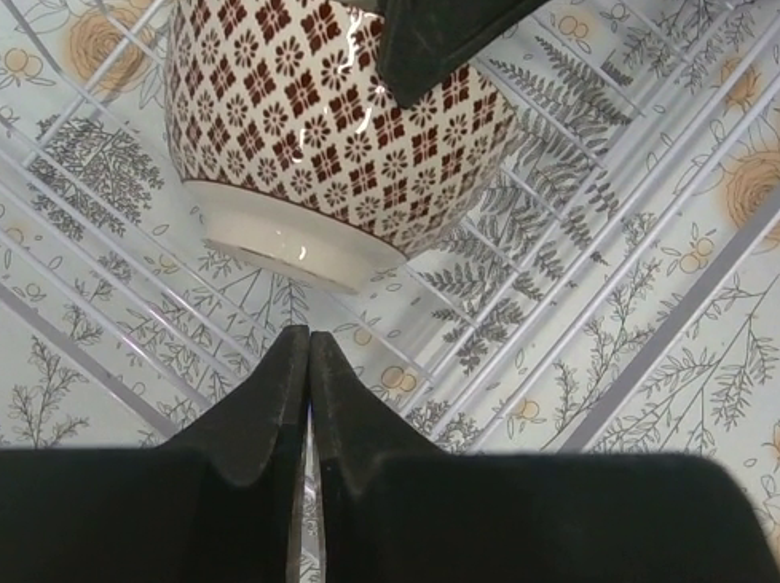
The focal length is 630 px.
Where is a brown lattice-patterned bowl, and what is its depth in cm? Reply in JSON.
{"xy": [321, 182], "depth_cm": 15.9}
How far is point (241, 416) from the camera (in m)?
0.090
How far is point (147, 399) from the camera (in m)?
0.293
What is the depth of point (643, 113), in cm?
28.3
